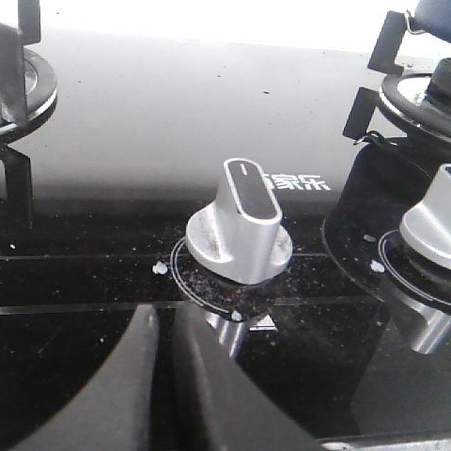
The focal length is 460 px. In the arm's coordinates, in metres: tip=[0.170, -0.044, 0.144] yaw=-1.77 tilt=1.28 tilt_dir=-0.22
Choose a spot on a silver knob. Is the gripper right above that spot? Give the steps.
Silver knob: at (238, 226)
Spot straight below the gripper: (153, 417)
Gap right in the picture ≈ 0.027 m
Gap up in the picture ≈ 0.055 m
Picture right, in the arm's axes = (cos(yaw), sin(yaw)) = (cos(-1.77), sin(-1.77)) = (-0.198, -0.980)
Picture up, in the arm's axes = (-sin(yaw), cos(yaw)) = (0.980, -0.198)
Move = gap right × picture right + gap up × picture up = 0.027 × (-0.198, -0.980) + 0.055 × (0.980, -0.198) = (0.049, -0.037) m
New position = tip + move = (0.170, -0.044) + (0.049, -0.037) = (0.219, -0.081) m
Distance to move = √(0.049² + (-0.037)²) = 0.061 m
Lined up (within 0.02 m)? 0.061 ≥ 0.02, so no
